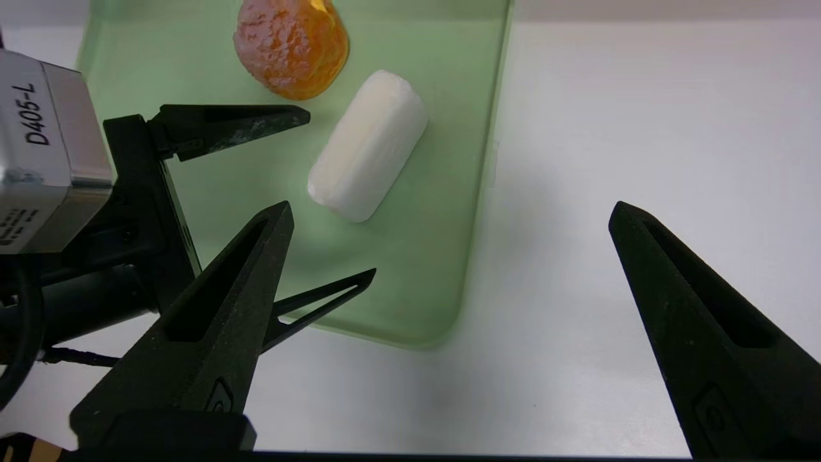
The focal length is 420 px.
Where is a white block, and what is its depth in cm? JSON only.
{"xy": [383, 122], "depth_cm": 23.1}
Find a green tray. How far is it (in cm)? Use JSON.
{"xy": [158, 56], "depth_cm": 36.3}
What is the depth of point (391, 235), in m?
0.282
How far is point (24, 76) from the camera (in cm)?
10.5
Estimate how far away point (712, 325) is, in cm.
7.5
